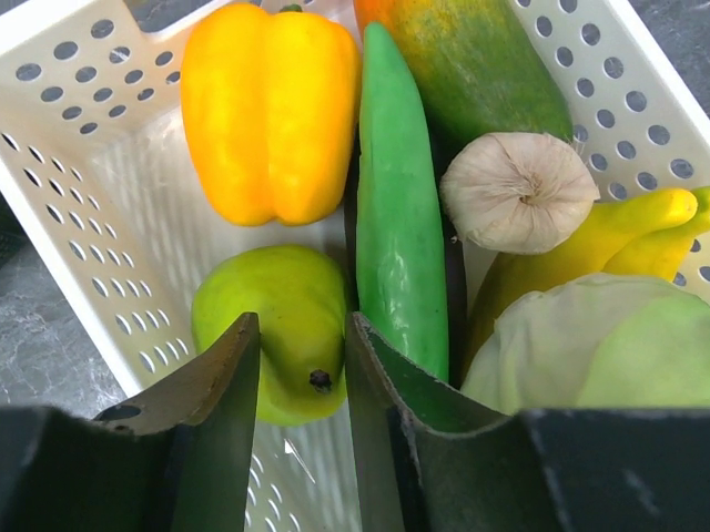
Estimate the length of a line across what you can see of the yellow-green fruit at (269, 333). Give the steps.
Actual size: about 6.1 cm
Edges: (269, 246), (269, 422)
Size in the image = 422 - 246 = 176 px
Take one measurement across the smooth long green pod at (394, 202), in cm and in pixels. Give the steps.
Actual size: about 2.9 cm
Edges: (358, 205), (438, 200)
Size in the image = sqrt((438 - 358)^2 + (205 - 200)^2) = 80 px
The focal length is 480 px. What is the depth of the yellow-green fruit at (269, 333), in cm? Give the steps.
Distance = focal length * actual size / size in the image = 480 * 6.1 / 176 = 16.6 cm
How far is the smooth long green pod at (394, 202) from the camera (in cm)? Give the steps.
Distance = focal length * actual size / size in the image = 480 * 2.9 / 80 = 17.4 cm
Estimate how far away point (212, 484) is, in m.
0.06
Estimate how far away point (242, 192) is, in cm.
17.7
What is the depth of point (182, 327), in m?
0.22
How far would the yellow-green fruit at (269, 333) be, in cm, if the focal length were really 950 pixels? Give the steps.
Distance = focal length * actual size / size in the image = 950 * 6.1 / 176 = 32.9 cm
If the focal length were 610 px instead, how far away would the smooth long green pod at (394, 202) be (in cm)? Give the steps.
Distance = focal length * actual size / size in the image = 610 * 2.9 / 80 = 22.1 cm
